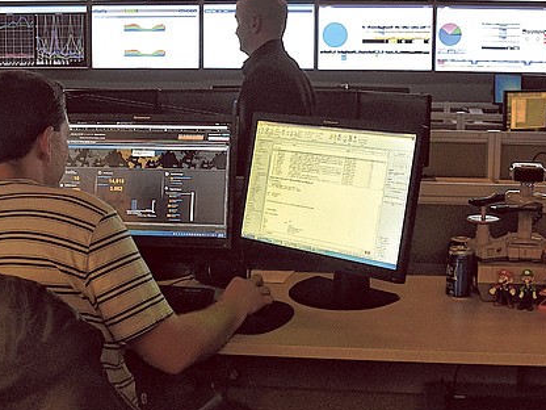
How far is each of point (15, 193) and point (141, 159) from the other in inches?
29.0

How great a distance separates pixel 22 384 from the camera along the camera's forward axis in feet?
2.70

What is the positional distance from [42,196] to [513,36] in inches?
237

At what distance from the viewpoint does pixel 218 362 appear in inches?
68.9

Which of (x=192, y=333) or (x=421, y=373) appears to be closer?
(x=192, y=333)

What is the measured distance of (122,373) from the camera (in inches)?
58.6

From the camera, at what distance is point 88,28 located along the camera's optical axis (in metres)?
6.89

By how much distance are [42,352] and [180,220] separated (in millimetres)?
1229

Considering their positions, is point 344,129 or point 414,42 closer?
point 344,129

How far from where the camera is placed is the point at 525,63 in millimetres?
6837

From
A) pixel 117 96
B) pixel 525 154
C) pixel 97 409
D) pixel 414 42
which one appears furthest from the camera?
pixel 414 42

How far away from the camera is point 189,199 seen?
6.71ft

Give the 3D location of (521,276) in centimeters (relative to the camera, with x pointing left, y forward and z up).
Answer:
(-55, 192, -16)

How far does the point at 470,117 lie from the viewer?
19.1 feet

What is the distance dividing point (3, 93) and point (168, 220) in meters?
0.66

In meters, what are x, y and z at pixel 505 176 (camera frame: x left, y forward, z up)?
(-1.06, 3.93, 0.13)

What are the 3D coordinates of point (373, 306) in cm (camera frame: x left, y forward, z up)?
(-22, 191, -23)

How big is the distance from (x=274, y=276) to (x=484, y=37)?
5118mm

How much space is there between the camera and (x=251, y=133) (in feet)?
6.53

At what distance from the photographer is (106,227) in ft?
4.44

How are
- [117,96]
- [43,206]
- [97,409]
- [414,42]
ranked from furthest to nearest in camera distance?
1. [414,42]
2. [117,96]
3. [43,206]
4. [97,409]

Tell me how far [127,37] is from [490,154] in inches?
152
